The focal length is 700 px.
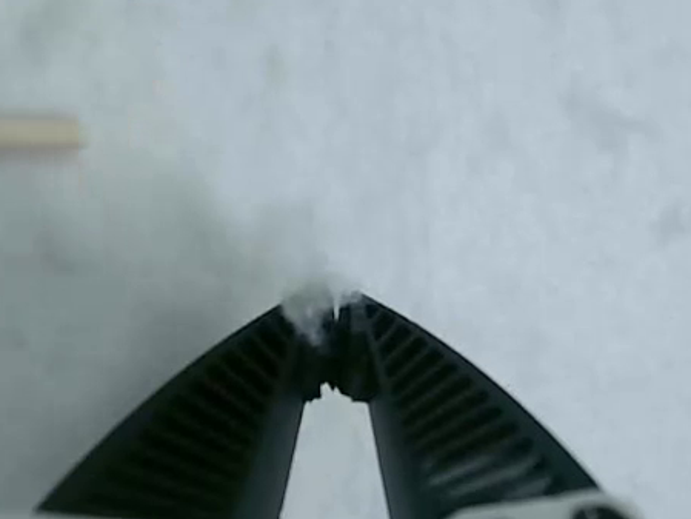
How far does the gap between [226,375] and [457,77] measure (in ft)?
0.265

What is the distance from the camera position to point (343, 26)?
14.1cm

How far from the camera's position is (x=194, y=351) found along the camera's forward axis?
13.6 cm

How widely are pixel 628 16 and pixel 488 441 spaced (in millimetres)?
110

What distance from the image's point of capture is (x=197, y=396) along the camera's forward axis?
0.340 ft

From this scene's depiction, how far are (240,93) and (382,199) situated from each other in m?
0.036

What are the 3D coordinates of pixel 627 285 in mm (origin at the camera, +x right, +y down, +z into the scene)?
(63, 6, 156)

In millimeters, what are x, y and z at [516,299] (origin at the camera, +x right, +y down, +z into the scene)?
(37, 9, 152)

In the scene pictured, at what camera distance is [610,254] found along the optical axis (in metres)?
0.155

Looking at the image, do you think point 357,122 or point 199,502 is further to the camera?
point 357,122

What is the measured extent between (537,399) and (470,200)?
4.6 centimetres

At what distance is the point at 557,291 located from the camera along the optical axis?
6.07 inches

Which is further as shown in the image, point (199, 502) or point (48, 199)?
point (48, 199)

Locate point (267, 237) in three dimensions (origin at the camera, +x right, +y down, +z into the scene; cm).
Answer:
(-1.5, -0.4, 13.8)

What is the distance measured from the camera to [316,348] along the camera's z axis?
0.398ft

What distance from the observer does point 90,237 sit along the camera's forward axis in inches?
5.13

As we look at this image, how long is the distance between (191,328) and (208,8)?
2.43 inches

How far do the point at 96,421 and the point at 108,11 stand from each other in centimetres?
7.6

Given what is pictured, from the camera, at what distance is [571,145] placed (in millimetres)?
152

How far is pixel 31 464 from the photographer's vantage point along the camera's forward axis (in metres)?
0.130
